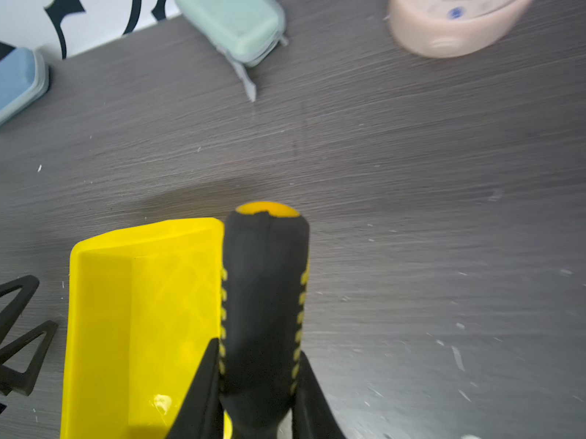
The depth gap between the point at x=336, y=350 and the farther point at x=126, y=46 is 0.131 metres.
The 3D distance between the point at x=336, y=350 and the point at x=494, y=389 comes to 0.122 metres.
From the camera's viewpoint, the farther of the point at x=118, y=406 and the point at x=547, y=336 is the point at x=118, y=406.
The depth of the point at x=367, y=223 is 0.249 metres.
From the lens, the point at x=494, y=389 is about 0.210 metres away.
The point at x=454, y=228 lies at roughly 0.232 metres from the camera.
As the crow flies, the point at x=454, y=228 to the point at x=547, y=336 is 0.096 metres.
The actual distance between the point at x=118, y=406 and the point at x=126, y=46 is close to 0.474 metres.
